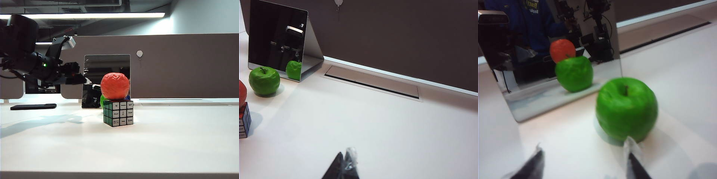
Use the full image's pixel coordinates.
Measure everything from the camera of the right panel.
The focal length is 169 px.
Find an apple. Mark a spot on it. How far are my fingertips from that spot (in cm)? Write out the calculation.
Where the fingertips would meet: at (584, 157), depth ≈ 9.5 cm
Apple: at (626, 108), depth ≈ 18.6 cm
Ahead = object depth - fingertip depth = 18.6 - 9.5 = 9.1 cm
Right of the fingertips ≈ 3.8 cm
Down from the fingertips ≈ -1.7 cm
Distance = √(ahead² + right² + down²) = √(9.1² + 3.8² + (-1.7)²) = 10.0 cm
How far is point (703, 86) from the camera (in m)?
0.314
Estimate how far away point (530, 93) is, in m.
0.252
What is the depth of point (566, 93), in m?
0.280
